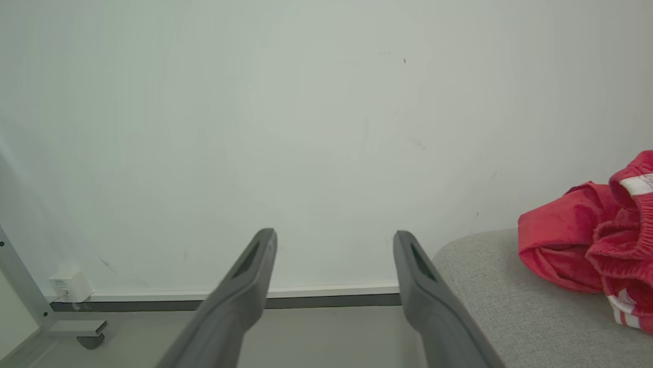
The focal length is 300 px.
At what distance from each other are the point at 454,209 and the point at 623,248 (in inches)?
18.34

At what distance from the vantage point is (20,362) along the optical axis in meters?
0.72

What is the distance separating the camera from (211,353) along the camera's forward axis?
0.205 ft

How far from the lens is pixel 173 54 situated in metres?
0.65

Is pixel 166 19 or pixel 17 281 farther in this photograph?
pixel 17 281

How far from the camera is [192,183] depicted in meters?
0.74

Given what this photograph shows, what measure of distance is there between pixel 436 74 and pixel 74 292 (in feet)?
3.75

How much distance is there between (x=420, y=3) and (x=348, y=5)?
4.99 inches

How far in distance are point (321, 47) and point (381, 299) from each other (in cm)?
61.3

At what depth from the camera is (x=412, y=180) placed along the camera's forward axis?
2.168ft

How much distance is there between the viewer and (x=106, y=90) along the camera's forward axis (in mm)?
698

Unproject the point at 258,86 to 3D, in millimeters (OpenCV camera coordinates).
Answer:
(-140, -198, 646)

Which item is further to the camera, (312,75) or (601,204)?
(312,75)

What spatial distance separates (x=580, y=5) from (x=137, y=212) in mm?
1051

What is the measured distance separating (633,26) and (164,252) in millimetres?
1143

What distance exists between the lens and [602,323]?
9.18 inches

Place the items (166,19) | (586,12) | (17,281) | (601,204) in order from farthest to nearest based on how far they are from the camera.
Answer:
(17,281) > (166,19) > (586,12) > (601,204)

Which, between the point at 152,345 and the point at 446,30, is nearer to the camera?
the point at 446,30

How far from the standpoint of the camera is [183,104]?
682mm

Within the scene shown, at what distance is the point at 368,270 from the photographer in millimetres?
756

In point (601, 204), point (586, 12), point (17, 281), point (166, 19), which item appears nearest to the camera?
point (601, 204)

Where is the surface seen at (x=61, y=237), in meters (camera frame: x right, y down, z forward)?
(-0.777, 0.156, 0.865)

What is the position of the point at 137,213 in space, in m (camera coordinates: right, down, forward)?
(-0.499, 0.077, 0.795)
